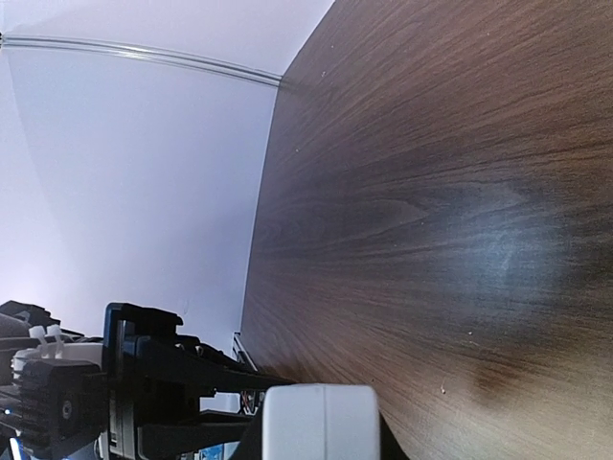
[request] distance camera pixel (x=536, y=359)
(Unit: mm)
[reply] Roughly 122 mm from the viewpoint.
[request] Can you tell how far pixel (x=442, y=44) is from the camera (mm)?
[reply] The camera is 222 mm from pixel (x=442, y=44).
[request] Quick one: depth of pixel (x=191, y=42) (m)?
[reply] I'd estimate 0.732 m.
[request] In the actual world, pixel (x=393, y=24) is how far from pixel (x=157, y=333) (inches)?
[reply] roughly 14.3 in
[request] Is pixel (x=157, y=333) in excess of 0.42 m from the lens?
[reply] nope
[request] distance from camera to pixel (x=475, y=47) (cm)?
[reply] Somewhere near 18.7 cm.
